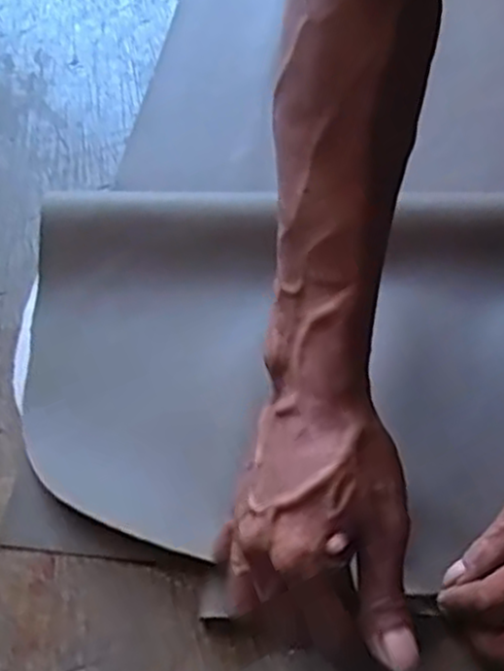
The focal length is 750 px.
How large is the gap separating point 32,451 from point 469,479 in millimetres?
291

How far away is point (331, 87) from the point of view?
32.7 centimetres

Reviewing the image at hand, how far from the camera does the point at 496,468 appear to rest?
485mm

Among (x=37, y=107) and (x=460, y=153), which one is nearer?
(x=460, y=153)

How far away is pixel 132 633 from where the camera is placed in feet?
1.586

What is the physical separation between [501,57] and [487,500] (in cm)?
37.7

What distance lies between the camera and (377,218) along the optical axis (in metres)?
0.351

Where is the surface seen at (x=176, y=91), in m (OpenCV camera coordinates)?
(-0.067, -0.218, 0.661)

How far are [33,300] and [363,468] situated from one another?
32.2 centimetres

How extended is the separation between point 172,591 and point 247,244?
239 mm

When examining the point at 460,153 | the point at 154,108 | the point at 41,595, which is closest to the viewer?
the point at 41,595

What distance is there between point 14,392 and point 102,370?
0.201 feet

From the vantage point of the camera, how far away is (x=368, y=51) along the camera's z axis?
1.028 ft

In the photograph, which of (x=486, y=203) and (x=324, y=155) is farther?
(x=486, y=203)

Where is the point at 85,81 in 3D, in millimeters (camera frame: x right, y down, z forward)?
(-151, -233, 683)

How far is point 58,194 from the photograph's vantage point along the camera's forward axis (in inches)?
23.52

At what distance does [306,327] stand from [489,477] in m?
0.199

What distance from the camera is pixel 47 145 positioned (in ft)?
2.134

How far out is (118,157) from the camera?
0.632 meters

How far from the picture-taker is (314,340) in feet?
1.181

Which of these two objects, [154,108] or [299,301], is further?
[154,108]

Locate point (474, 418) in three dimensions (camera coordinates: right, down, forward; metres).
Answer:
(0.149, 0.055, 0.501)

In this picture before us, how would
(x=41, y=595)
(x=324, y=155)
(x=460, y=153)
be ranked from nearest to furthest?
(x=324, y=155), (x=41, y=595), (x=460, y=153)
